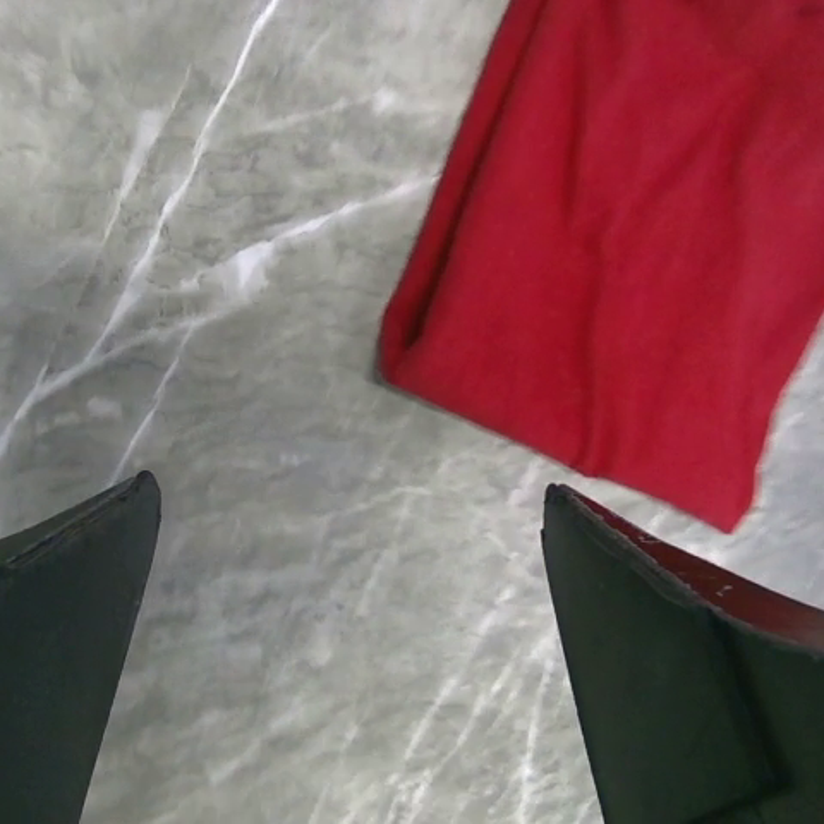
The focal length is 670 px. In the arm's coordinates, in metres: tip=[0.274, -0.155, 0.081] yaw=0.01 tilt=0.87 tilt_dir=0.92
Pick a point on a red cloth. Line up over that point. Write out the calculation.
Red cloth: at (654, 205)
Spot straight below the gripper: (228, 433)
Offset right in the image: about 0.168 m
Offset up in the image: about 0.072 m
Image right, in the arm's axes = (cos(yaw), sin(yaw)) = (cos(0.01), sin(0.01)) = (1.000, 0.010)
Image up, in the arm's axes = (-sin(yaw), cos(yaw)) = (-0.010, 1.000)
Move = offset right * image right + offset up * image up = 0.168 * (1.000, 0.010) + 0.072 * (-0.010, 1.000) = (0.167, 0.074) m
Goal = tip + move = (0.274, -0.155) + (0.167, 0.074) = (0.441, -0.081) m
Distance to move = sqrt(0.167^2 + 0.074^2) = 0.183 m
Already lined up (within 0.02 m)? 0.183 >= 0.02, so no
